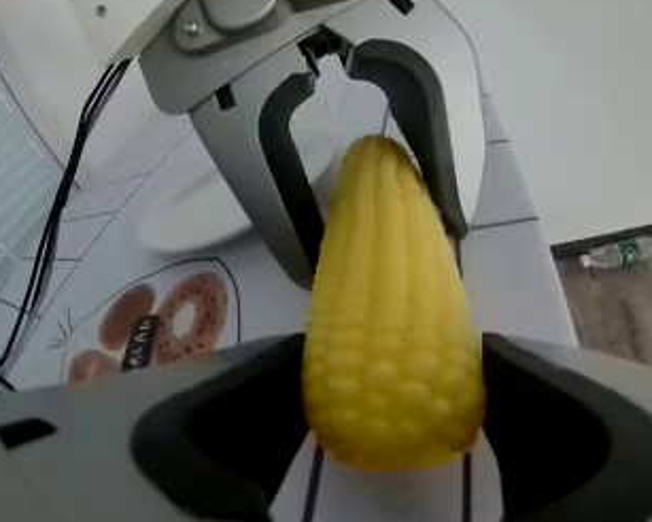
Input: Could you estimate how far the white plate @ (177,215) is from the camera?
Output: 9.4in.
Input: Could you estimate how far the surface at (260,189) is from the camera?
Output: 4.8in.
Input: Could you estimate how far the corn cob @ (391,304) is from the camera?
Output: 3.3in.
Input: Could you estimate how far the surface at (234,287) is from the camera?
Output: 7.1in.
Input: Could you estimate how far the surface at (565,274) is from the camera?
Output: 28.8in.
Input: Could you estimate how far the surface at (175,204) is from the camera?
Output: 9.8in.
